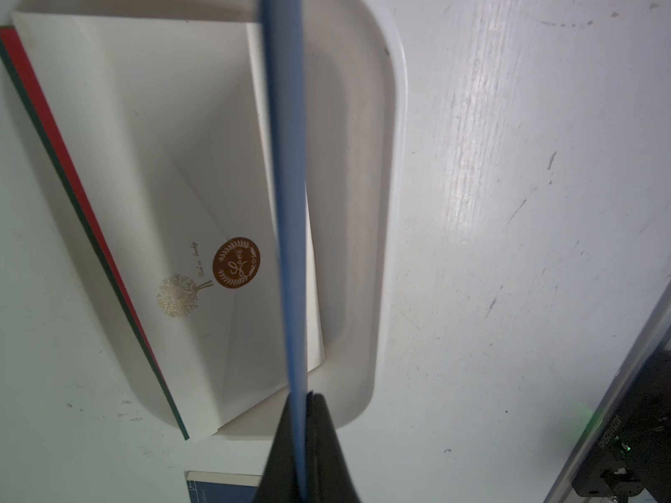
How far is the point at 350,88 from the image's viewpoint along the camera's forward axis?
0.161 metres

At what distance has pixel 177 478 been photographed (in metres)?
0.329

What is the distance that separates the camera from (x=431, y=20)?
0.504ft

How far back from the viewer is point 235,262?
0.503ft

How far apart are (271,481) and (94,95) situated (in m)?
0.137

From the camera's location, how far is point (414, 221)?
20.3cm

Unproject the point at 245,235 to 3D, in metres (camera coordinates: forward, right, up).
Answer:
(0.151, -0.050, 0.008)

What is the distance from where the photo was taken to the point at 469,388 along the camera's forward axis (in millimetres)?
279

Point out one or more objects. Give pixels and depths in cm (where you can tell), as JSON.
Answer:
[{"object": "cream envelope", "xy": [185, 174], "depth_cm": 12.7}, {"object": "blue strip", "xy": [290, 218]}]

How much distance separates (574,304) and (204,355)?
280mm

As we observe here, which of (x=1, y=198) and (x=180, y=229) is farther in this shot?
(x=1, y=198)

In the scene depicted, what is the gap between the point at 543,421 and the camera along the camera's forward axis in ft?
1.000

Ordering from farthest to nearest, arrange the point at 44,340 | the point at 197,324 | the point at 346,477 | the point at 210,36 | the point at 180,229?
the point at 44,340
the point at 197,324
the point at 180,229
the point at 210,36
the point at 346,477

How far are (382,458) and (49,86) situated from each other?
38.9 centimetres

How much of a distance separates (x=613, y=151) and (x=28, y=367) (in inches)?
19.53

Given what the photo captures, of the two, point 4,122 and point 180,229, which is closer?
point 180,229

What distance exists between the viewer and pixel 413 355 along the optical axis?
0.845 ft

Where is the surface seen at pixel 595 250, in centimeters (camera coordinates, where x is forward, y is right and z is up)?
(22.1, 18.8, 0.1)
